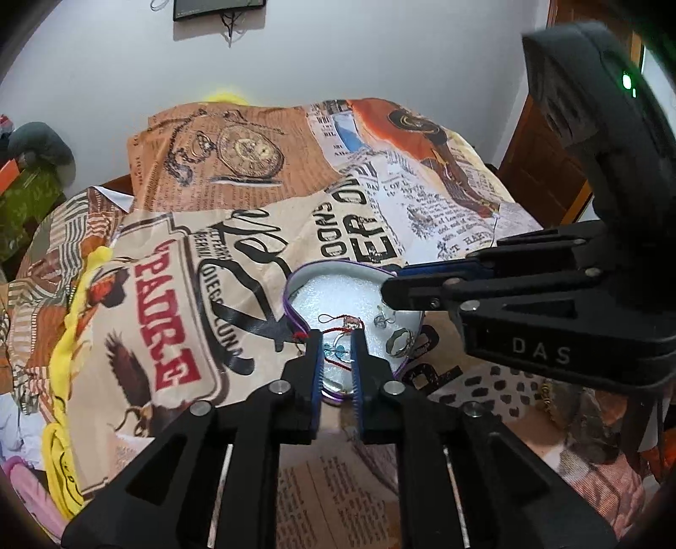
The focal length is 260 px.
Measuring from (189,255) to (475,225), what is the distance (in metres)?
0.29

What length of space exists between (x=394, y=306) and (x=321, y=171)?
37.8cm

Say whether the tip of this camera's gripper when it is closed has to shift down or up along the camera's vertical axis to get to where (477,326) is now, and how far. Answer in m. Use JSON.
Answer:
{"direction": "up", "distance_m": 0.017}

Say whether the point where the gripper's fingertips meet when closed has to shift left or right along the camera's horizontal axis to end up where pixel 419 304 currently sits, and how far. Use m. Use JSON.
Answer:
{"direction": "right", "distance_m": 0.041}

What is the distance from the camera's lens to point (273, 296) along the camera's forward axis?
19.7cm

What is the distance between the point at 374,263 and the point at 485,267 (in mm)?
125

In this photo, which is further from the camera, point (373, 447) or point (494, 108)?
point (494, 108)

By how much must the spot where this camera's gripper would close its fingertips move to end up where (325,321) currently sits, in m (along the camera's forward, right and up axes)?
(0.042, -0.009, 0.002)

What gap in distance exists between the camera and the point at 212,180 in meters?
0.35

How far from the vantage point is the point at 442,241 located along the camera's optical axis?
0.836ft

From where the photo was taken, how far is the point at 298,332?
173 millimetres

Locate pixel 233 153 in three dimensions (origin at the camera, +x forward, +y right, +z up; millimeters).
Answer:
(387, -179, 204)

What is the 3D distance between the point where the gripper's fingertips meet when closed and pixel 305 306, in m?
0.06

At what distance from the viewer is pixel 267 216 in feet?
1.00

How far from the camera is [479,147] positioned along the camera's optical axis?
5.546 ft

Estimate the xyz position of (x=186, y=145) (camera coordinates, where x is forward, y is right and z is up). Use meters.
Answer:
(0.338, -0.251, 0.210)

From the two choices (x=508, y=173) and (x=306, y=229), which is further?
(x=508, y=173)

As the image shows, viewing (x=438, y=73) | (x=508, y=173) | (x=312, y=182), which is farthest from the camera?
(x=508, y=173)

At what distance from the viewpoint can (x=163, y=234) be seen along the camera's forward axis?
0.30 m

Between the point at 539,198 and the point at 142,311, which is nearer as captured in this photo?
the point at 142,311

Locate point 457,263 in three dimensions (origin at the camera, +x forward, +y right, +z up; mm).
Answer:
(127, 63, 5)

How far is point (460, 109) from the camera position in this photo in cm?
136.8

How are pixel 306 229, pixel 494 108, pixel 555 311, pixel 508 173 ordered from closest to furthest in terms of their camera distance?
1. pixel 555 311
2. pixel 306 229
3. pixel 494 108
4. pixel 508 173

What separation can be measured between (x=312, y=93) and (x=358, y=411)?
1.38m

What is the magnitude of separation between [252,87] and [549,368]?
134.9cm

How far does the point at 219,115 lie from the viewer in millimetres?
393

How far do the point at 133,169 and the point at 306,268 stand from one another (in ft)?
1.32
